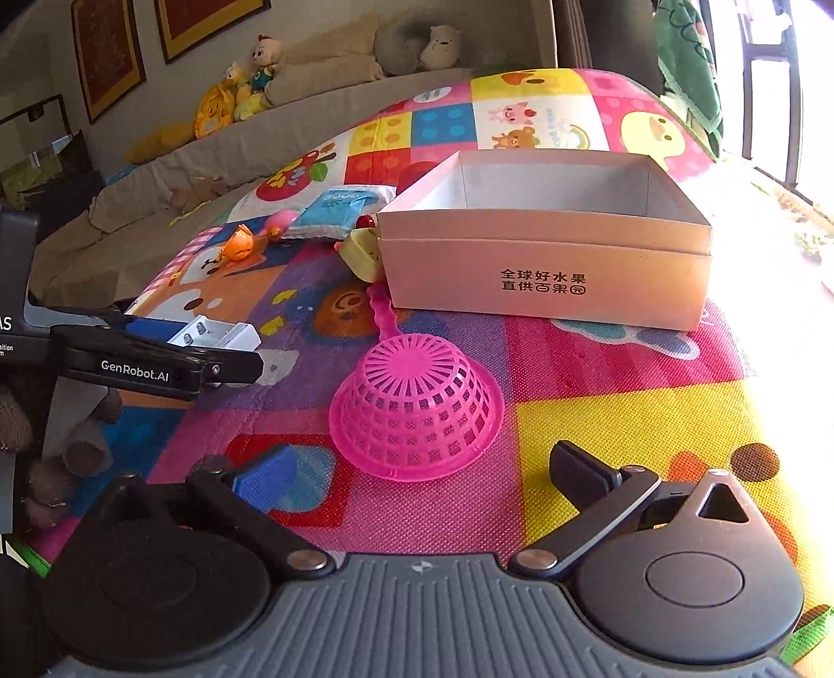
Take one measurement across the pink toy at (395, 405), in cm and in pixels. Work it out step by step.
Actual size ≈ 6.9 cm
Opposite edges: (349, 461), (449, 342)
Size in pixels = √((449 - 349)² + (461 - 342)²) = 155 px
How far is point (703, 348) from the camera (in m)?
0.185
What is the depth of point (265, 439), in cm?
18.8
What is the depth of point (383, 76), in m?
1.107
